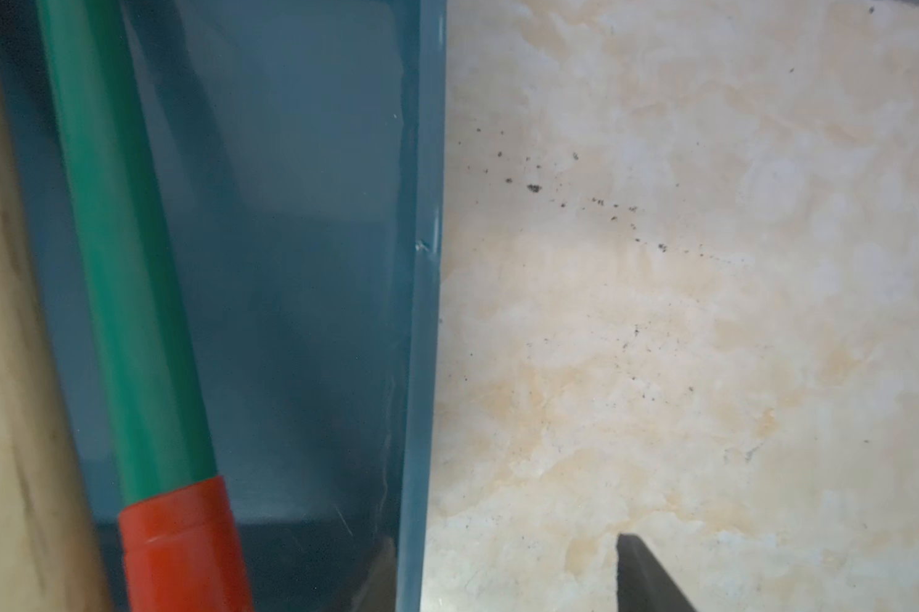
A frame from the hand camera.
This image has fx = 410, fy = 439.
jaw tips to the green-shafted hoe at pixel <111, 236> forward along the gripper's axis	5.4cm
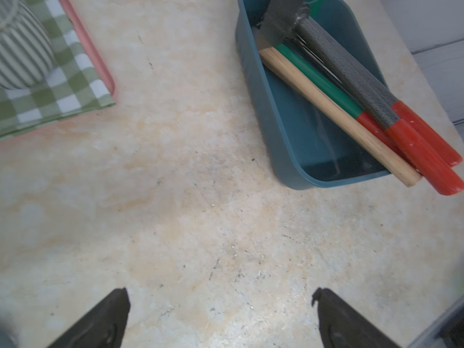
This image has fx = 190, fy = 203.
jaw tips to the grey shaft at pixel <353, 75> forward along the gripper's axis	27.3cm
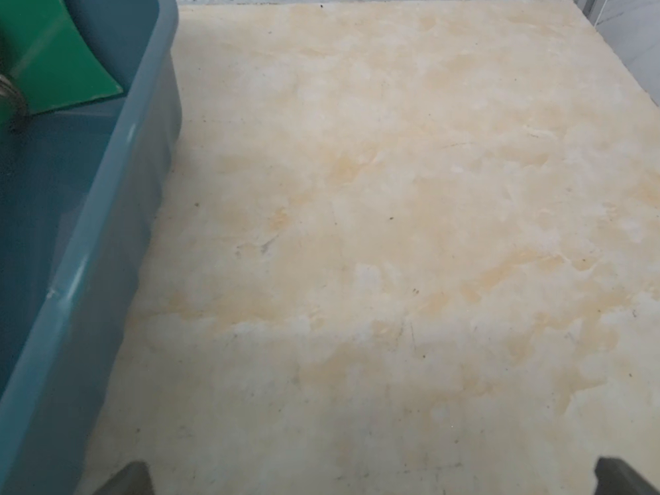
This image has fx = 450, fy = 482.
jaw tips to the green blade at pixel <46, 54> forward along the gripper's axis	17.4cm
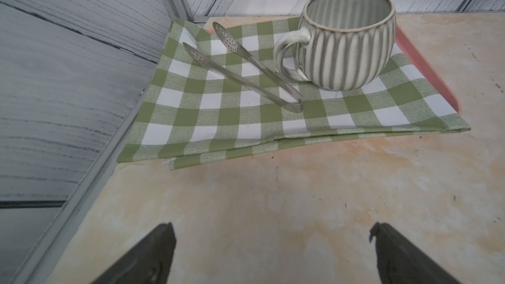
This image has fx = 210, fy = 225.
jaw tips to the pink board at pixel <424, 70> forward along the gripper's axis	16.9cm
